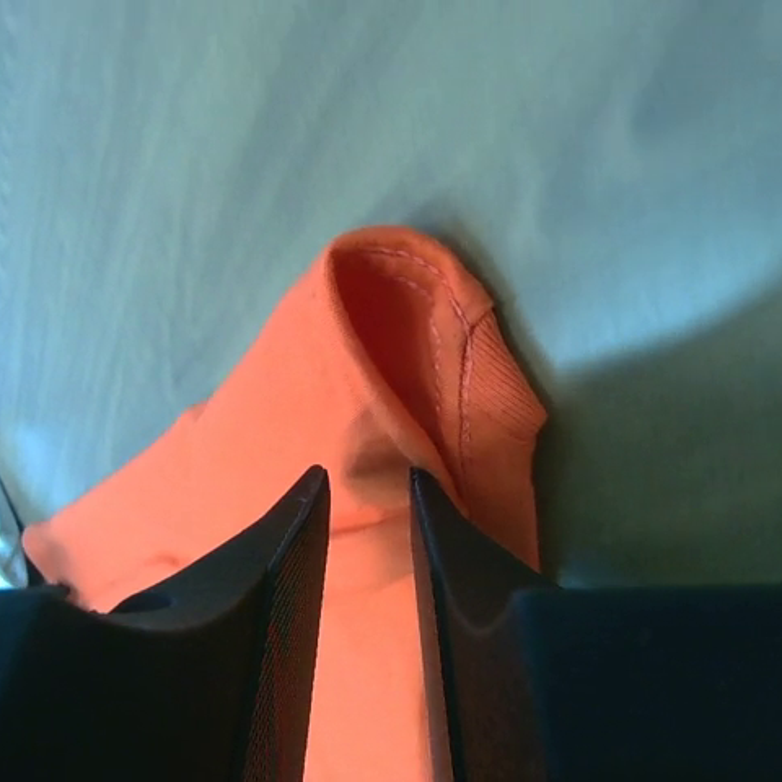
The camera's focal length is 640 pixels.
How far apart are the jaw tips and the orange cloth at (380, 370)? Use cm. No need to be exact. Digits only. -> 3
